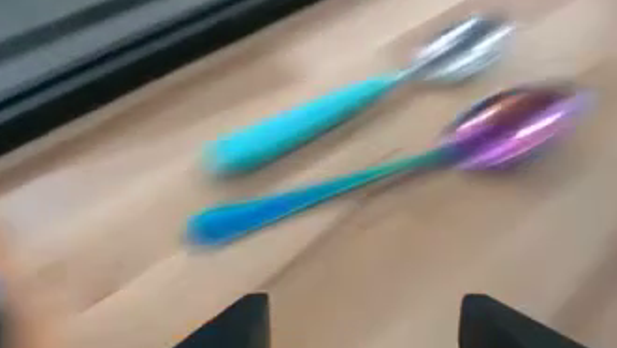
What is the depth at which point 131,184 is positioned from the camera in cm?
28.9

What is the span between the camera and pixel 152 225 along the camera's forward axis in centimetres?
27.6

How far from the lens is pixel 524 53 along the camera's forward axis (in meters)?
0.371

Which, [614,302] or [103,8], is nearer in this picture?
[614,302]

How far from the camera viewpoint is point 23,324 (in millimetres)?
242

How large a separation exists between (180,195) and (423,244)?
0.116 meters

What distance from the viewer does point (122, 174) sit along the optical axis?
291 millimetres

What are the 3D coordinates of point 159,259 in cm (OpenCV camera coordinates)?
(-6.5, 3.8, 26.6)

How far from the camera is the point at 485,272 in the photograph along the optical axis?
0.274 metres

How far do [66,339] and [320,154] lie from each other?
0.146 m

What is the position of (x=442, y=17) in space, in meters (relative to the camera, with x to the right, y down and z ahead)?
(0.084, -0.097, 0.385)

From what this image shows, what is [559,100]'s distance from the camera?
308mm

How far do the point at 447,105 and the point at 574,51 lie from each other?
102mm

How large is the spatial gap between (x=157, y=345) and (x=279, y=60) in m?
0.177

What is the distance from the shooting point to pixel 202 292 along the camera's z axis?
257 millimetres

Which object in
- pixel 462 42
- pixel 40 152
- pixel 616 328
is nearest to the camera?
pixel 616 328

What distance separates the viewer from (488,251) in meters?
0.281

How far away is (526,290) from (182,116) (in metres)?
0.189

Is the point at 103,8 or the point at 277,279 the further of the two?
the point at 103,8

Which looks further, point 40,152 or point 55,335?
point 40,152

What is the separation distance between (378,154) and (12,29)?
1516mm

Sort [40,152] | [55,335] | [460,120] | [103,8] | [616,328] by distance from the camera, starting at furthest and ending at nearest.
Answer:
[103,8] > [460,120] > [40,152] > [616,328] > [55,335]

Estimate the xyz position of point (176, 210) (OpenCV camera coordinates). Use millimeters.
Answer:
(-61, 17, 282)
